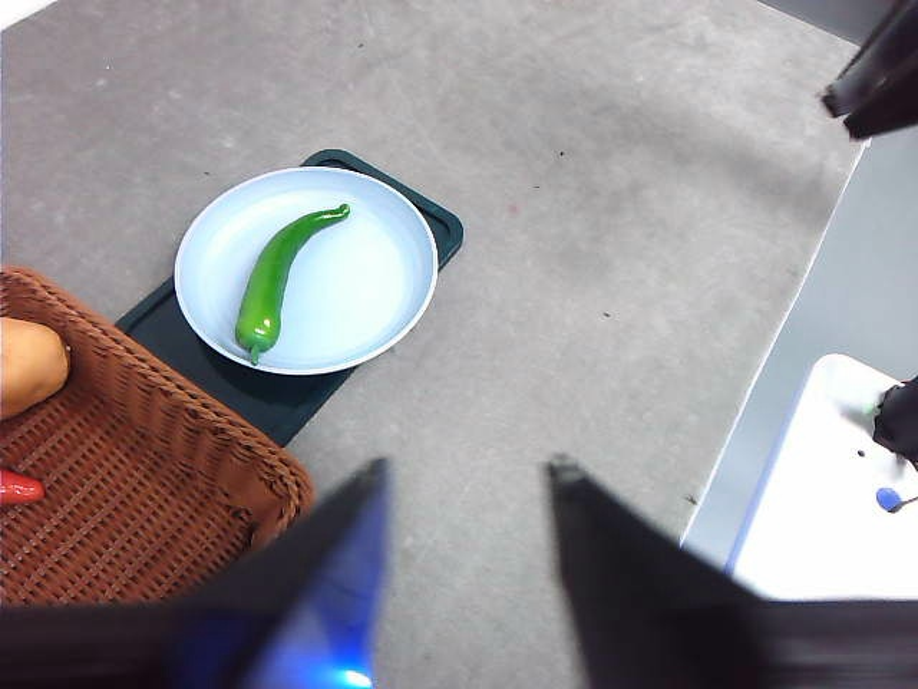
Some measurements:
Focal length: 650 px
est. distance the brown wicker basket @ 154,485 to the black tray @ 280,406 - 9.5cm
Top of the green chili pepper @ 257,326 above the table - 3.4cm
